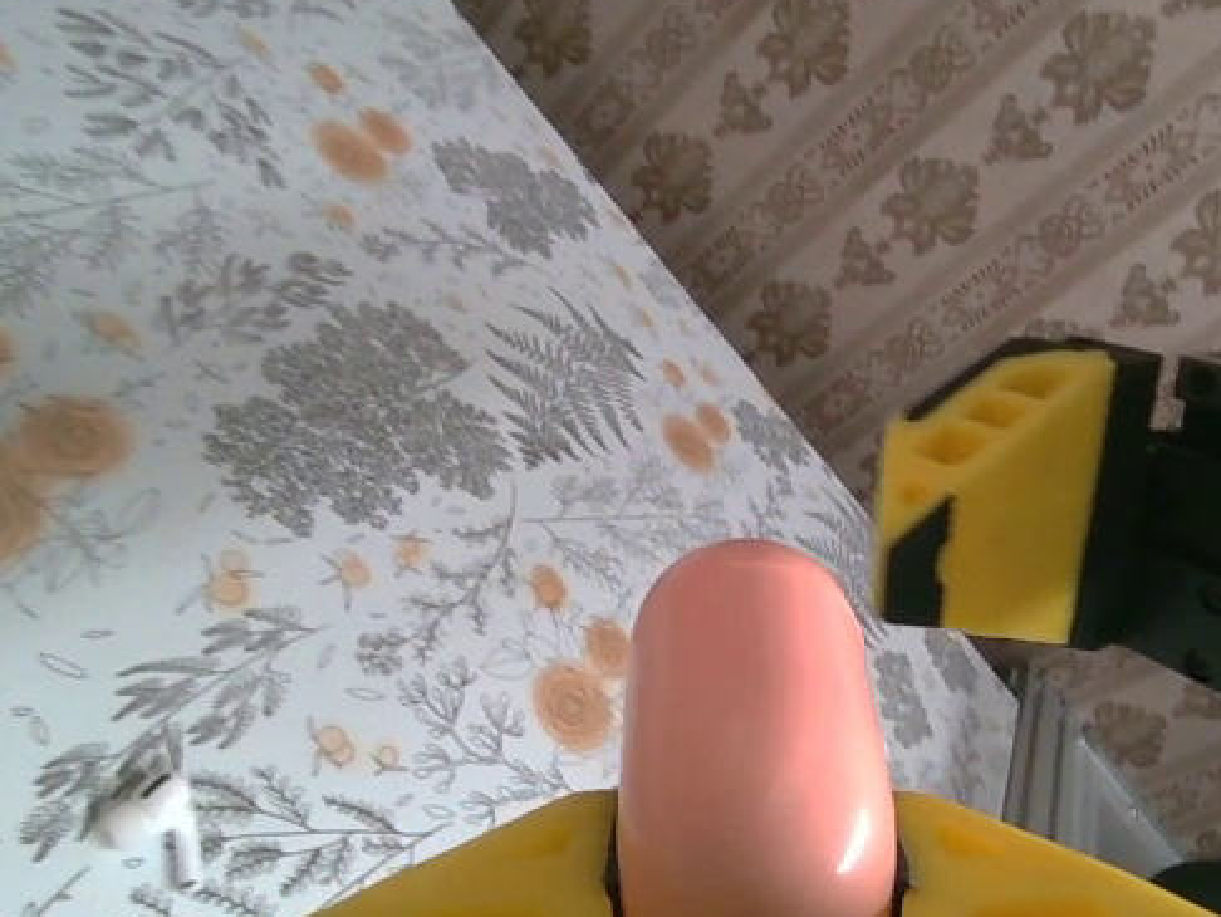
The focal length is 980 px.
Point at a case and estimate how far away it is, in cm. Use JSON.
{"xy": [752, 727], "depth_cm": 7.1}
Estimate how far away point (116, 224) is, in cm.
36.8
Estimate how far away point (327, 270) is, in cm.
44.0
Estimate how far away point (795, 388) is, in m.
0.767
